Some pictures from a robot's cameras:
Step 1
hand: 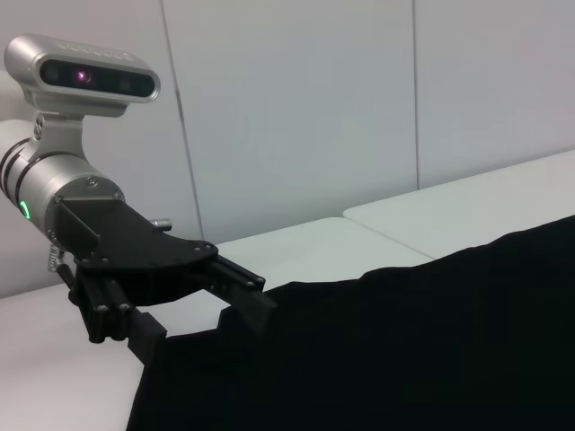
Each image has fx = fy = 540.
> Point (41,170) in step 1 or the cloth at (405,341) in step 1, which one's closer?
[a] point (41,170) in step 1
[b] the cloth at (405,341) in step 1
[a]
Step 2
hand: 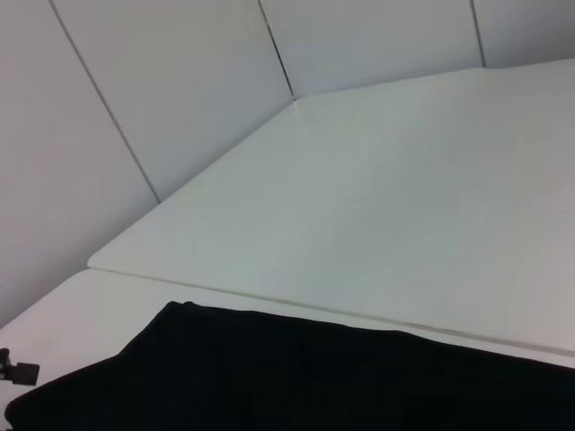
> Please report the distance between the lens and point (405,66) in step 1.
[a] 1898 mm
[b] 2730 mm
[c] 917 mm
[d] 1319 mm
[c]
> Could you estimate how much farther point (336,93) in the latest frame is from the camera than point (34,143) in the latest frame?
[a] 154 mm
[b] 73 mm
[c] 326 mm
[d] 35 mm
[c]
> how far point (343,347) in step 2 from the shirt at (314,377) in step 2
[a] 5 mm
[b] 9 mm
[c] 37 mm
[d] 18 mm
[c]
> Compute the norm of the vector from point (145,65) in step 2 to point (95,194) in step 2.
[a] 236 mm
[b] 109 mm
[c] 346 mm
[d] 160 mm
[a]
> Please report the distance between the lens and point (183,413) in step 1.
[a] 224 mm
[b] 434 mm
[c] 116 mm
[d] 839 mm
[b]
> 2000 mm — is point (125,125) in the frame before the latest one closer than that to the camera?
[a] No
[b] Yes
[b]
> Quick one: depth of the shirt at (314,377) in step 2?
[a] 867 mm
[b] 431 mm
[b]
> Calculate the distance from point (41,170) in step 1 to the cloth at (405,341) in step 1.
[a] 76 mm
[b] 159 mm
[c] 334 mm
[c]
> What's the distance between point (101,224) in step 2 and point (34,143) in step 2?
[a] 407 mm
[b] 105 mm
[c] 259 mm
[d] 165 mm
[d]
